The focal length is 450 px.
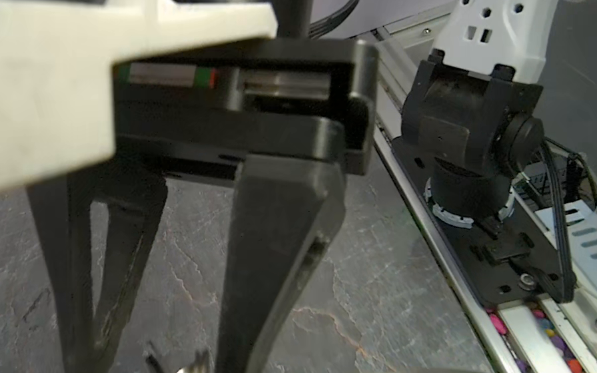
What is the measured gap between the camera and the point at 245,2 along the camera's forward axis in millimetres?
120

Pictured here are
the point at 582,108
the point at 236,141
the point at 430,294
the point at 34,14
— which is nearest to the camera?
the point at 34,14

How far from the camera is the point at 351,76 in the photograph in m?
0.110

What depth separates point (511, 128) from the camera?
35.8 centimetres

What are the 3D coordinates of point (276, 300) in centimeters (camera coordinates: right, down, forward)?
(-0.6, 2.5, 10.9)

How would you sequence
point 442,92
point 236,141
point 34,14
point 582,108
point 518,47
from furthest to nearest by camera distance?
point 582,108
point 442,92
point 518,47
point 236,141
point 34,14

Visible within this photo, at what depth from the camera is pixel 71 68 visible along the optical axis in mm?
51

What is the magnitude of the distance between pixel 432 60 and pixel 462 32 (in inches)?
1.05

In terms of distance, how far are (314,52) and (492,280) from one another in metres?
0.353

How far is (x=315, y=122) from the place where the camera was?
10.5 cm

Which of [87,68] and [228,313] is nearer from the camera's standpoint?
[87,68]

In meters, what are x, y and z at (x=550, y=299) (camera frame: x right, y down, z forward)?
(0.186, 0.081, 0.408)

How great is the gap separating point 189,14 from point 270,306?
0.064 meters

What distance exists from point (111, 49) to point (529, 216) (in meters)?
0.451

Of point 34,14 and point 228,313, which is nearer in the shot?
point 34,14

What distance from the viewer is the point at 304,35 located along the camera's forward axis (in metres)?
0.136

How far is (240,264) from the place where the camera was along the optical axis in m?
0.108

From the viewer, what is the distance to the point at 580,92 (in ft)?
1.790

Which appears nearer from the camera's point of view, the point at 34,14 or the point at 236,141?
the point at 34,14

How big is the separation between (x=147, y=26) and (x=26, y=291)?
523 mm

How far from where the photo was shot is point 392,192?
496 mm

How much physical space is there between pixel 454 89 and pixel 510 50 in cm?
4.1

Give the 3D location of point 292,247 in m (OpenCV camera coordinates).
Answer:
(-0.002, 0.013, 0.106)
